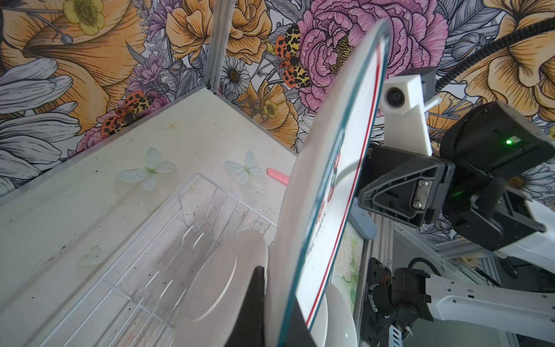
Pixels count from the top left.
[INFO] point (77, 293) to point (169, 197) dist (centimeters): 20.2
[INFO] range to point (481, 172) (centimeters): 22.1
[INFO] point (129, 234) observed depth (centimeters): 38.7
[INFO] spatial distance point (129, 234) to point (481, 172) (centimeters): 55.8
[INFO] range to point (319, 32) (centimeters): 49.6
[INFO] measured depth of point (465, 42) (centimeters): 39.3
